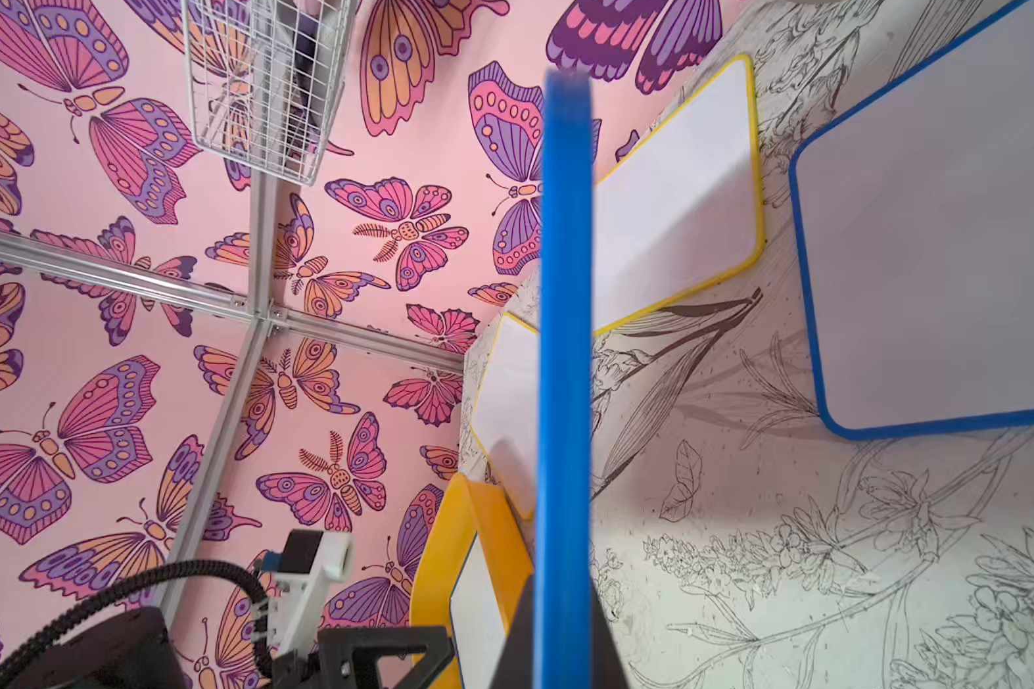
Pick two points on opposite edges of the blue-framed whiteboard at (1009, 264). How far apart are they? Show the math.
Actual span ≈ 21.6 cm
Opposite edges: (989, 17), (1023, 424)
Span in the image = √((1023 - 989)² + (424 - 17)²) = 408 px
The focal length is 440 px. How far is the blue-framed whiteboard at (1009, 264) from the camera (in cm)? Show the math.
Distance = focal length · actual span / span in the image = 440 · 21.6 / 408 = 23.3 cm
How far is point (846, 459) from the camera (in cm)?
26.6
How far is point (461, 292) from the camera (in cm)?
82.4
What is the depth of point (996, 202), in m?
0.232
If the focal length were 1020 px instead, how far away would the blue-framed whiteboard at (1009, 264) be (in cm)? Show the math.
Distance = focal length · actual span / span in the image = 1020 · 21.6 / 408 = 54.0 cm
